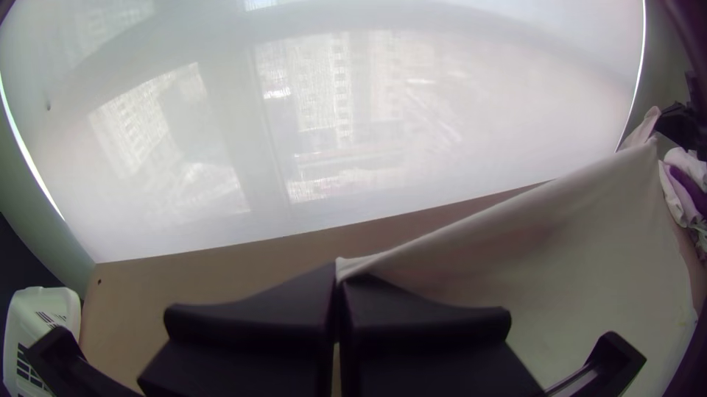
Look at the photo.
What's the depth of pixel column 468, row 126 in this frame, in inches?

Pixel column 468, row 126 sits about 15.5 in away.

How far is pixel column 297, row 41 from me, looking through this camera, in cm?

About 28.6 cm.

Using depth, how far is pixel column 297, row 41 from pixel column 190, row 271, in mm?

The distance is about 301 mm.

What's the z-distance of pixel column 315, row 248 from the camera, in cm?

I'd estimate 19.7 cm.

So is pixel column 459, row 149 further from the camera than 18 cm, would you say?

Yes

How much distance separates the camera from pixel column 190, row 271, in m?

Depth: 0.187 m.

